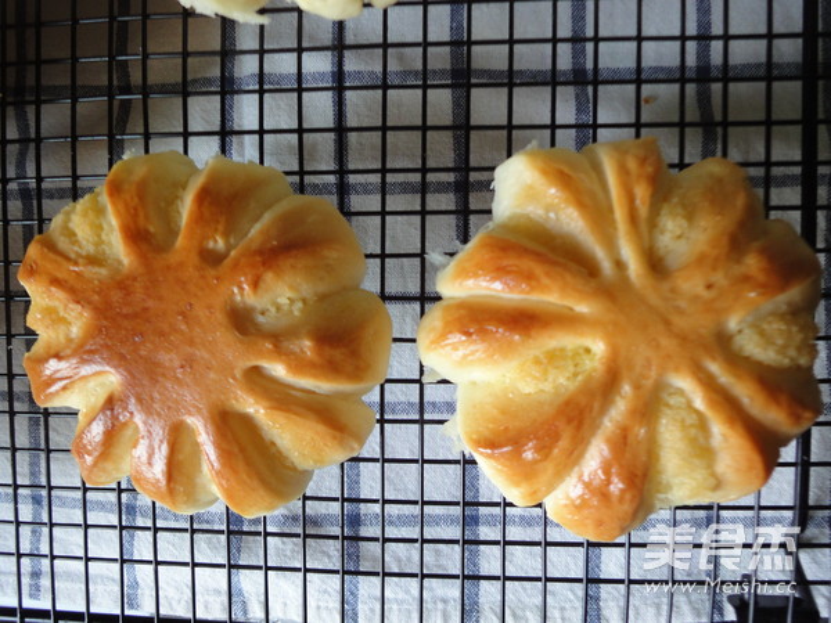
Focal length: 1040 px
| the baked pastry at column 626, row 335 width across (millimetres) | 100 |
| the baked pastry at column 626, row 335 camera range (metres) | 0.262 |
